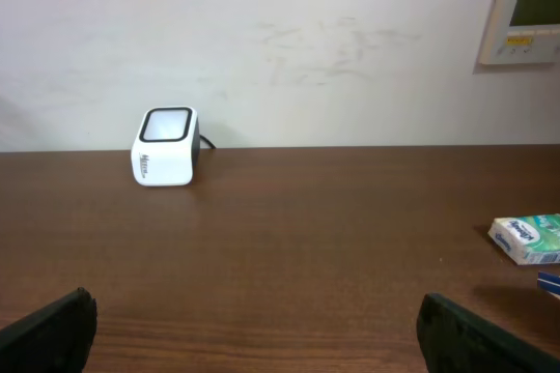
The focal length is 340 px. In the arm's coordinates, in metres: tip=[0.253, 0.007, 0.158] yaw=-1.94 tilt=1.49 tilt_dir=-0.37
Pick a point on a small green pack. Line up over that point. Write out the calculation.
Small green pack: pixel (540, 238)
Going straight down, the gripper lands: below the image
Error right in the image ≈ 0.280 m
Error up in the image ≈ 0.202 m
Image right, in the arm's axes = (cos(yaw), sin(yaw)) = (cos(-1.94), sin(-1.94)) = (-0.361, -0.933)
Image up, in the arm's axes = (-sin(yaw), cos(yaw)) = (0.933, -0.361)
Move = error right · image right + error up · image up = 0.280 · (-0.361, -0.933) + 0.202 · (0.933, -0.361) = (0.087, -0.334) m
Target = tip + move = (0.253, 0.007) + (0.087, -0.334) = (0.340, -0.327) m
Distance to move = √(0.087² + (-0.334)²) = 0.345 m
Already lined up (within 0.02 m)? 0.345 ≥ 0.02, so no
